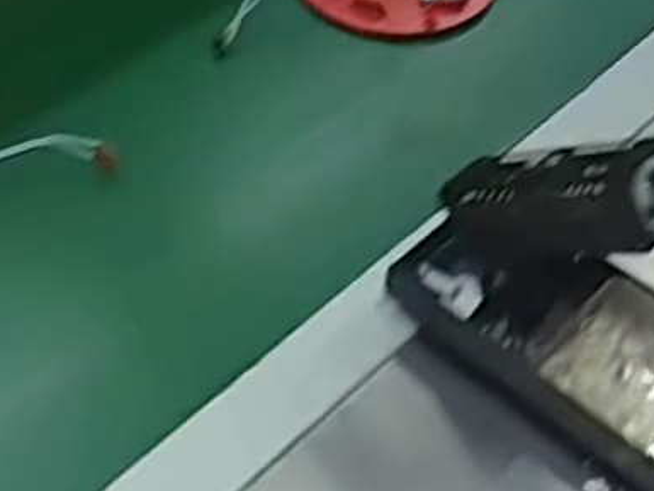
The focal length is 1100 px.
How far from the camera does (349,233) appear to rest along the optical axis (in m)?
0.62

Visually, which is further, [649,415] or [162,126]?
[162,126]

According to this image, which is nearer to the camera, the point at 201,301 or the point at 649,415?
the point at 649,415

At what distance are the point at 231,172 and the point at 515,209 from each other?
0.21 meters

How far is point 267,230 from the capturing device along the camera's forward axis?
2.046ft

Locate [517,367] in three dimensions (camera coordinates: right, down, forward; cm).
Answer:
(8.0, 5.1, 47.1)

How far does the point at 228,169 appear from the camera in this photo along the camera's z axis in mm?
625

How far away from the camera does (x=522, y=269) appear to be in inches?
19.15

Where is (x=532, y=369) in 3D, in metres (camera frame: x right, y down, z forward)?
(0.086, 0.052, 0.468)

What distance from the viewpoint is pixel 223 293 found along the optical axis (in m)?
0.62

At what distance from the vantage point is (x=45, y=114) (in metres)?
0.63

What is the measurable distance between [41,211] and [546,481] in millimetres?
309

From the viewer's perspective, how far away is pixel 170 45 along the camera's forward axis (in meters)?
0.65

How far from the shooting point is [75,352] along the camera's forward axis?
2.004ft

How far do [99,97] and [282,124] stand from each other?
0.11 meters

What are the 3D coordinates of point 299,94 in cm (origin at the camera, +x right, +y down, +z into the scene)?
(-1.6, -8.7, 63.4)

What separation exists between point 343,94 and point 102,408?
22.5 centimetres

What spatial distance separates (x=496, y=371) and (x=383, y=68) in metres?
0.23

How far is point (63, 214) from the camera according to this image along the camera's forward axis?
61.1cm

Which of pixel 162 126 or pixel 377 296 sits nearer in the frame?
pixel 377 296

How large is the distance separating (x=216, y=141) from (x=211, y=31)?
73 mm
